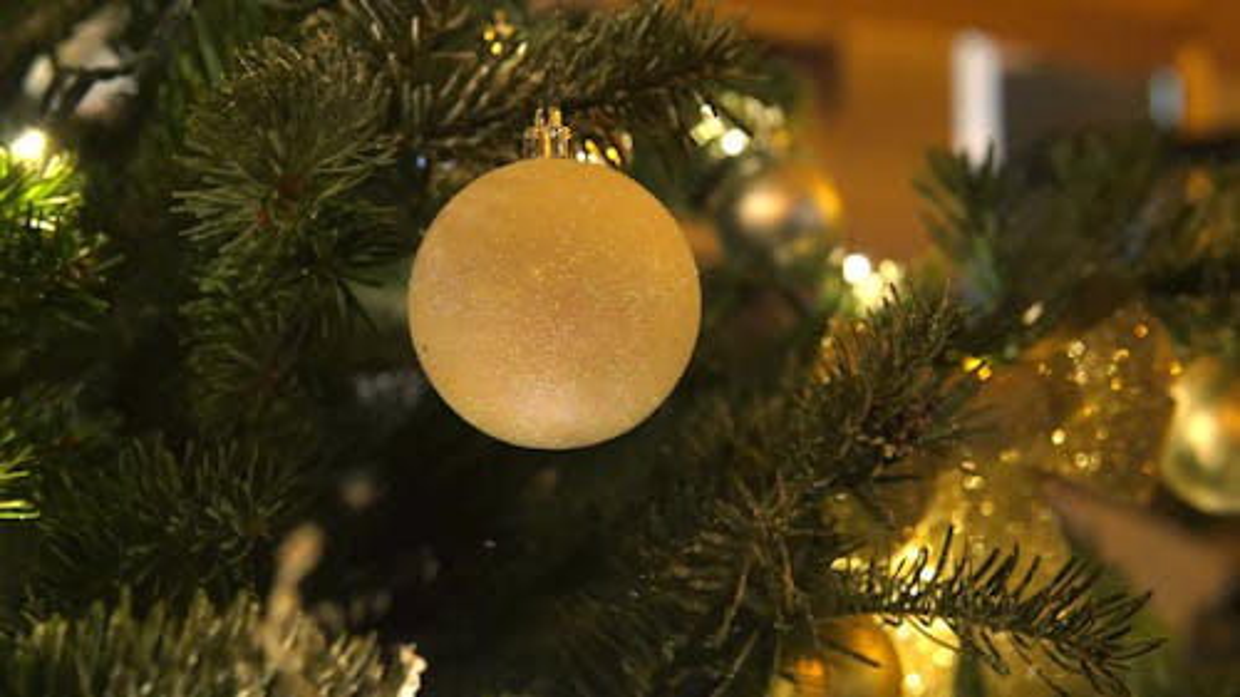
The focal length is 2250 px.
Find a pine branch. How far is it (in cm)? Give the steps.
Pixel: (767, 512)
Endpoints: (603, 690), (951, 308)
Apparent size = √((951 - 603)² + (690 - 308)²) = 517 px
Real size ≈ 11.3 cm
Distance = focal length × real size / apparent size = 2250 × 11.3 / 517 = 49.2 cm
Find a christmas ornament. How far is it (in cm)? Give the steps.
Pixel: (554, 298)
Endpoints: (551, 110), (559, 447)
Apparent size = √((559 - 551)² + (447 - 110)²) = 337 px
Real size ≈ 6.8 cm
Distance = focal length × real size / apparent size = 2250 × 6.8 / 337 = 45.4 cm
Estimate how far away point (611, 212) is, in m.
0.458
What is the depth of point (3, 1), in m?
0.581
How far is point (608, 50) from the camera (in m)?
0.500
